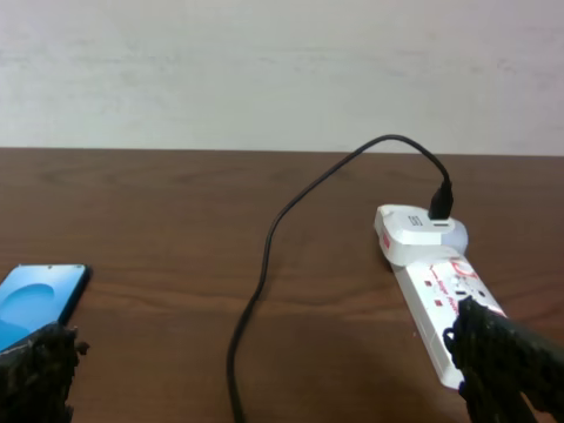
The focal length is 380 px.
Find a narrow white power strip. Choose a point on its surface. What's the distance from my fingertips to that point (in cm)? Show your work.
Where the fingertips would meet: at (248, 349), depth ≈ 9.5 cm
Narrow white power strip: at (423, 242), depth ≈ 31.9 cm
Ahead = object depth - fingertip depth = 31.9 - 9.5 = 22.4 cm
Right of the fingertips ≈ 14.7 cm
Down from the fingertips ≈ -0.7 cm
Distance = √(ahead² + right² + down²) = √(22.4² + 14.7² + (-0.7)²) = 26.8 cm
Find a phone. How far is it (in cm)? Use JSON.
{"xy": [32, 301], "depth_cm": 32.3}
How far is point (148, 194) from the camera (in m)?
0.500
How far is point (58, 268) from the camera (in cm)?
35.7
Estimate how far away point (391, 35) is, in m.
0.516
